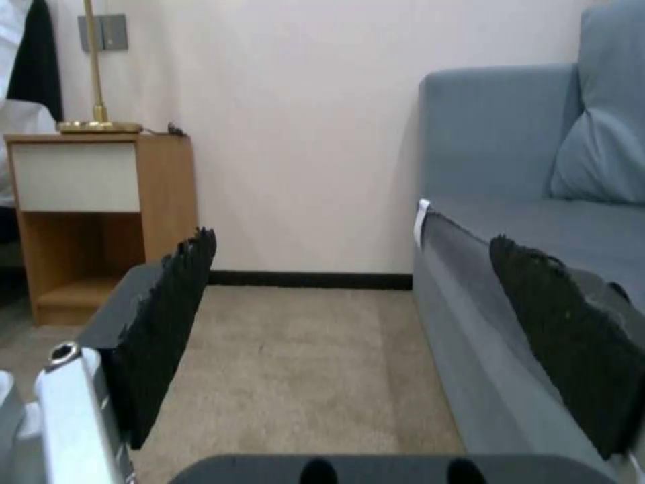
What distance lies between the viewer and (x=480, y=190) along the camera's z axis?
3.231 feet

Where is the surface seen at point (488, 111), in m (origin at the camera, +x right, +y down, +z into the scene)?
(0.490, -0.295, 0.975)

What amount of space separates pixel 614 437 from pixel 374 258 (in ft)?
3.851

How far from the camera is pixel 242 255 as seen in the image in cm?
127.8

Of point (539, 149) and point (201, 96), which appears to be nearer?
point (539, 149)

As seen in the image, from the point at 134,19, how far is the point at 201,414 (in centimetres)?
110.1

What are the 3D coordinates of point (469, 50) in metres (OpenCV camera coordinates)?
(0.490, -0.487, 1.100)

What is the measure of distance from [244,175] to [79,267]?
0.623 m

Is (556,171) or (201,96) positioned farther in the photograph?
(201,96)

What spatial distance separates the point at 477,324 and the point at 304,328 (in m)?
0.619

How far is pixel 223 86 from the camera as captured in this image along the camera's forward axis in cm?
119.3

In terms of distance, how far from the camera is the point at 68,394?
6.2 cm

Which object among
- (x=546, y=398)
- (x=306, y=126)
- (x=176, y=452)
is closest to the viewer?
(x=546, y=398)

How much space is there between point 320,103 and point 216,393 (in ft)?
2.609

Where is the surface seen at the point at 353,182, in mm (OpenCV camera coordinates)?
(108, -168, 1204)

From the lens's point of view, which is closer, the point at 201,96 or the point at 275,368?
the point at 275,368

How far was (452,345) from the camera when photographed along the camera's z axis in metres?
0.574

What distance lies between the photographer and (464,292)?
0.534m

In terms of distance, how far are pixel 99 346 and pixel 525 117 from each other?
1.135 m

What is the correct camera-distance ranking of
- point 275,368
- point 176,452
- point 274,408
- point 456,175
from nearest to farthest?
point 176,452
point 274,408
point 275,368
point 456,175

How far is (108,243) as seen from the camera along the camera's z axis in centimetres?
126.3

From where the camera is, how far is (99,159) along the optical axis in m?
0.915

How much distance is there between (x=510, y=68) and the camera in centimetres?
96.9
